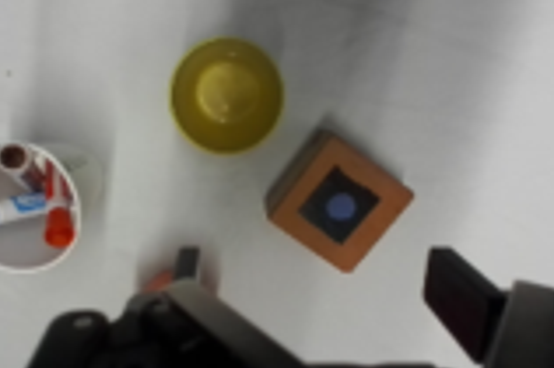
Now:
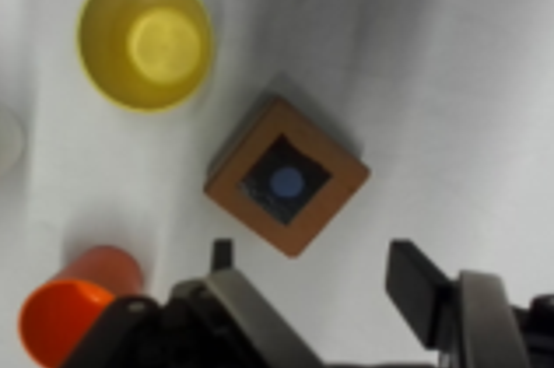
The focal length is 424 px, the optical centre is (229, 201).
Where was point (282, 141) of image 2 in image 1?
[336, 171]
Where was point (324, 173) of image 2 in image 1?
[373, 197]
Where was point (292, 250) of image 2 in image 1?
[347, 266]
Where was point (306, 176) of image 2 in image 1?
[358, 201]
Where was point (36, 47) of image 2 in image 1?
[116, 98]
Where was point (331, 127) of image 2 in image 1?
[375, 156]
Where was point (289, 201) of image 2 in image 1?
[343, 223]
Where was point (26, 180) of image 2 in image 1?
[105, 214]
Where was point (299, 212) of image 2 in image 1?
[353, 232]
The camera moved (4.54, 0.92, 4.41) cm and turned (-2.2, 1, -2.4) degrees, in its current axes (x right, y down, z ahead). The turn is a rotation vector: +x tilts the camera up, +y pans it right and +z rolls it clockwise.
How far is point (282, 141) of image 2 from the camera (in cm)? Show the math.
Match in image 1: (336, 171)
Lens distortion: small
Corrected for the turn = (336, 171) rotated by (2.2, -1, 2.4) degrees = (330, 159)
Parallax in x = 330 − 282 = 48 px
Pixels from centre = 330 − 229 = 101 px
Depth = (focal length × move right − pixels from centre × move ahead) ÷ parallax = (424 × 4.54 − 101 × 4.41) ÷ 48 = (1924.96 − 445.41) ÷ 48 = 1479.55 ÷ 48 = 30.8 cm
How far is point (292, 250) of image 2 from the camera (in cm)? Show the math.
Match in image 1: (347, 266)
Lens distortion: small
Corrected for the turn = (347, 266) rotated by (2.2, -1, 2.4) degrees = (336, 254)
Parallax in x = 336 − 292 = 44 px
Pixels from centre = 336 − 229 = 107 px
Depth = (focal length × move right − pixels from centre × move ahead) ÷ parallax = (424 × 4.54 − 107 × 4.41) ÷ 44 = (1924.96 − 471.87) ÷ 44 = 1453.09 ÷ 44 = 33.0 cm
